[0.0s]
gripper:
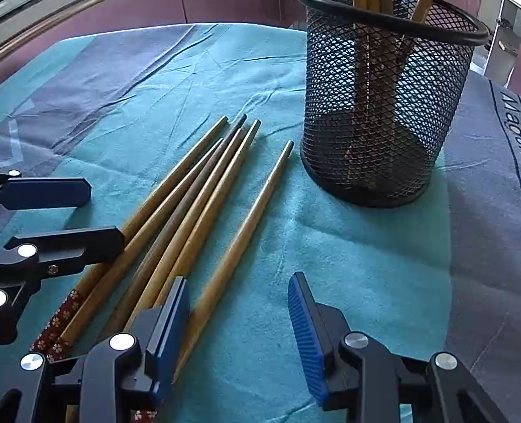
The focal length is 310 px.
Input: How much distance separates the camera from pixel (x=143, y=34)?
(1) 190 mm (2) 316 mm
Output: 2
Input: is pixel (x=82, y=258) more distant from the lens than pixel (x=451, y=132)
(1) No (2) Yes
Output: 1
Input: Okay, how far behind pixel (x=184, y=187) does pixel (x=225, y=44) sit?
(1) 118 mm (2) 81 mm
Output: 1
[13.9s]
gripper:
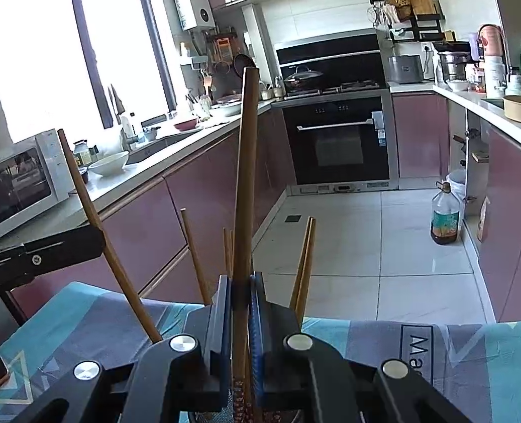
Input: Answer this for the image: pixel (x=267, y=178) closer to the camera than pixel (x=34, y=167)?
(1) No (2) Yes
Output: 1
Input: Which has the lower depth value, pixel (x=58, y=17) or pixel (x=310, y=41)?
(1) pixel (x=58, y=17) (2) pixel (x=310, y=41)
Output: 1
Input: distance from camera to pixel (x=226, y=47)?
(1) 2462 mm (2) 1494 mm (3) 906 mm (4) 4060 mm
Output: 1
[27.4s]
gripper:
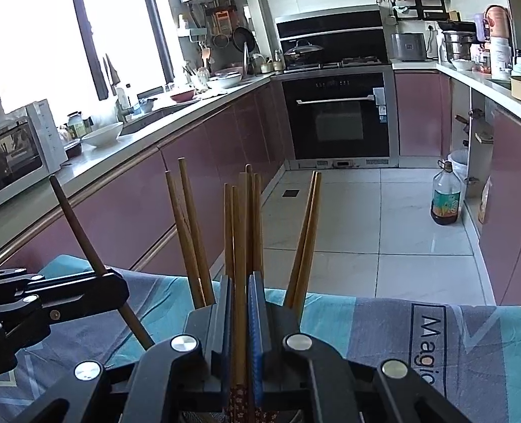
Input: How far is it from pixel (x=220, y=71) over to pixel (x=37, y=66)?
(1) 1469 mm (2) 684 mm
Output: 1
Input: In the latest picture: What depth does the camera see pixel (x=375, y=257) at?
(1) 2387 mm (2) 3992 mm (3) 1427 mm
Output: 3
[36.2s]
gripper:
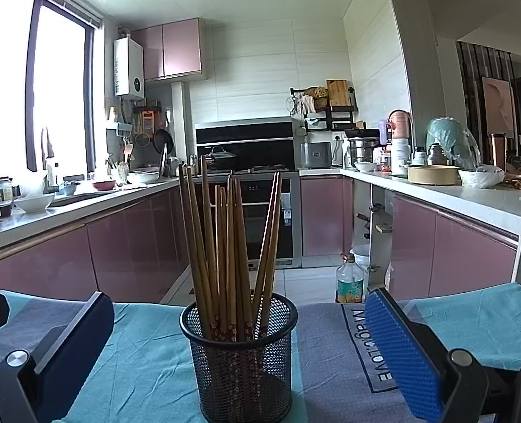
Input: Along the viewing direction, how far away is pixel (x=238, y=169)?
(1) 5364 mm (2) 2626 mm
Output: 2
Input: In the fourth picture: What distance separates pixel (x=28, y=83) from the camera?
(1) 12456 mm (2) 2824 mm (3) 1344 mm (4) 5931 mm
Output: 3
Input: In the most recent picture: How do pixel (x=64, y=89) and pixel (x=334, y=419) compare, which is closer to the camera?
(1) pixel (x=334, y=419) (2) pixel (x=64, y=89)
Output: 1
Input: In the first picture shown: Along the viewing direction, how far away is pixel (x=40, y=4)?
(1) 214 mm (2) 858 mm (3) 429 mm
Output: 3
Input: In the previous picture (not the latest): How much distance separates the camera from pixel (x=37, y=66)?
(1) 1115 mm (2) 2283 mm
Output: 1
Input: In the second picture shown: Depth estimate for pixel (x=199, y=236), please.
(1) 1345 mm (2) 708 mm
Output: 1
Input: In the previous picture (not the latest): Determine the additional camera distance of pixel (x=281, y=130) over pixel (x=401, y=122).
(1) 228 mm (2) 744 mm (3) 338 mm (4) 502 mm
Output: 3
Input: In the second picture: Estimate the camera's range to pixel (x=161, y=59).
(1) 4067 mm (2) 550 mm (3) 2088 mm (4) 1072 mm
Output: 3
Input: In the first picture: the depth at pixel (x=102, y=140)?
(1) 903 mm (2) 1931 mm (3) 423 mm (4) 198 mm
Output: 4
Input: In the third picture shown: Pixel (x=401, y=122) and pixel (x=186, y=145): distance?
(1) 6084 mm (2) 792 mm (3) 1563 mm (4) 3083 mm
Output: 3
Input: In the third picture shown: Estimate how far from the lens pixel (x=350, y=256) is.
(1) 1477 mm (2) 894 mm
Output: 1
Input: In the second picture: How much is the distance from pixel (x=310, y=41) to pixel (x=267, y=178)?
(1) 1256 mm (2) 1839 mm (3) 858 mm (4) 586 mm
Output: 1
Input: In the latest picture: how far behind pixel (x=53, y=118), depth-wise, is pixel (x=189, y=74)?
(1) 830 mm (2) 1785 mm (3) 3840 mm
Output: 1
